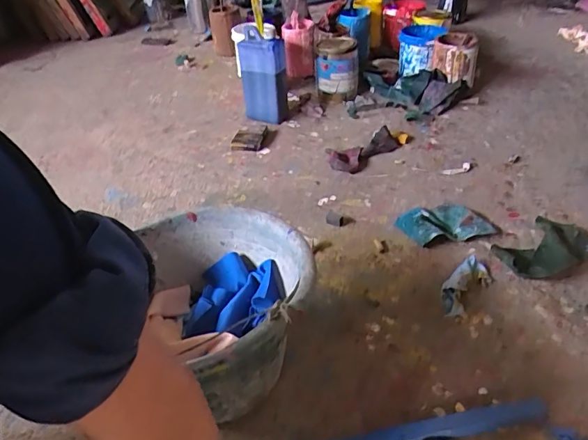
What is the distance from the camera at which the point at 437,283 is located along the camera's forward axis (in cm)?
66.0

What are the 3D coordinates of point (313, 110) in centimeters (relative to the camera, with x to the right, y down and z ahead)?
(4.9, -27.9, 118.5)

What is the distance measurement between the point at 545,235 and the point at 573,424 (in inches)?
12.70

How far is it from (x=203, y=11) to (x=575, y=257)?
62.37 inches

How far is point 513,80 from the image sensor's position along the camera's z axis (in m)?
1.305

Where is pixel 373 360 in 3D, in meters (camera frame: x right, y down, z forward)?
(0.099, 0.176, 0.581)

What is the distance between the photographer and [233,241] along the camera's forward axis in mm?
606

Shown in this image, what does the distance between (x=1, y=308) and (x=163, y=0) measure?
2.060 m

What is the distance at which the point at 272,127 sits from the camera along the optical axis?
1117 millimetres

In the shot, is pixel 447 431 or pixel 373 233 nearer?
pixel 447 431

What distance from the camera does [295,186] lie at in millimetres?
913

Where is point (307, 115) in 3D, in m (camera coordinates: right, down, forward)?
(0.035, -0.269, 1.194)

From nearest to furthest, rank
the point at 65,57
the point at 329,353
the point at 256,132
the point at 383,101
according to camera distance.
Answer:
the point at 329,353 < the point at 256,132 < the point at 383,101 < the point at 65,57

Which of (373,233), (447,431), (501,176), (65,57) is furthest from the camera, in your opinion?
(65,57)

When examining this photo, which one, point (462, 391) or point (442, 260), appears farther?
point (442, 260)

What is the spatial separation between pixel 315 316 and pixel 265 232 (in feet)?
0.492

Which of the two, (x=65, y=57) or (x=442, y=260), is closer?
(x=442, y=260)

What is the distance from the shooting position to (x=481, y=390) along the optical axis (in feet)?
1.762

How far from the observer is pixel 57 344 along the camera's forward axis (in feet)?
0.595

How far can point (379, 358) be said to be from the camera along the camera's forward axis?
583mm

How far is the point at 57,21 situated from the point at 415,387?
1.856m

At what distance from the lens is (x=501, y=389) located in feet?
1.759

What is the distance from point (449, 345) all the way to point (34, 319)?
51.5 cm
